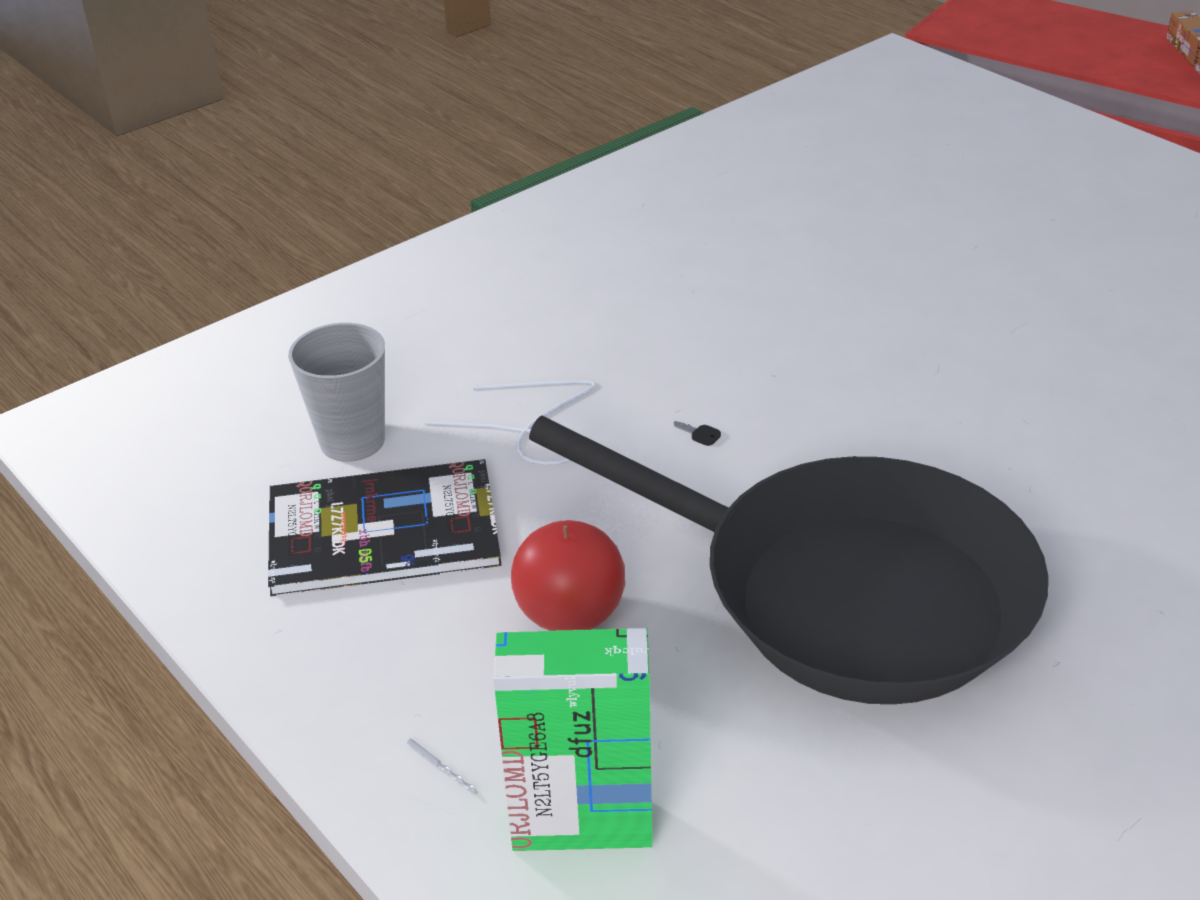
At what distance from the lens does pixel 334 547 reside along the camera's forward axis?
117.7 centimetres

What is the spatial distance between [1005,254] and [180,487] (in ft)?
2.66

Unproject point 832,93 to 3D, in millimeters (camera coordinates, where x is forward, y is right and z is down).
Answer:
(1782, 271, -416)

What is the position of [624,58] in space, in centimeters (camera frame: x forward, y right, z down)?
(403.5, 6.5, -103.5)

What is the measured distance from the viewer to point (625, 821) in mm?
946

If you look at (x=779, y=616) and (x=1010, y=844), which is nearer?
(x=1010, y=844)

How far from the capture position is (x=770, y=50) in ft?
13.27

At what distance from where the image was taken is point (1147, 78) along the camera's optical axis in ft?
7.80

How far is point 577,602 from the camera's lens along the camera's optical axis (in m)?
1.07

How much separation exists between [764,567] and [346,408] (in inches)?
14.17

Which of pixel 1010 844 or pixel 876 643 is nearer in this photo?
pixel 1010 844

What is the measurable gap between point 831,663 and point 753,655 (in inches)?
2.18

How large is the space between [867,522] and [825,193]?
525mm

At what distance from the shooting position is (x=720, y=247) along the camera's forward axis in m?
1.52

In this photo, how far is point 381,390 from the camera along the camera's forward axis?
125.1 centimetres

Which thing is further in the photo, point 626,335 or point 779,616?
point 626,335

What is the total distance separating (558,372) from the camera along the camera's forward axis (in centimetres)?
136.6
